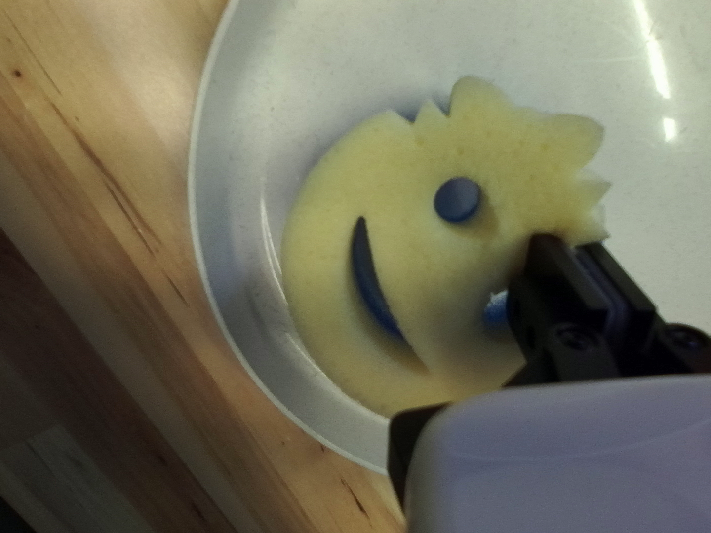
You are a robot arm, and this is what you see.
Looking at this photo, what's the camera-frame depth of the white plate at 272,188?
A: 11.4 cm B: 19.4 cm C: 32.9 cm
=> B
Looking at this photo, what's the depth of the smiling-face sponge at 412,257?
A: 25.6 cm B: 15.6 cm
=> B
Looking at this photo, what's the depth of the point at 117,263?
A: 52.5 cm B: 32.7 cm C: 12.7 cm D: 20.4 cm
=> D
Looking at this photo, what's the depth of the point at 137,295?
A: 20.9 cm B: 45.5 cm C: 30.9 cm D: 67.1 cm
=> A
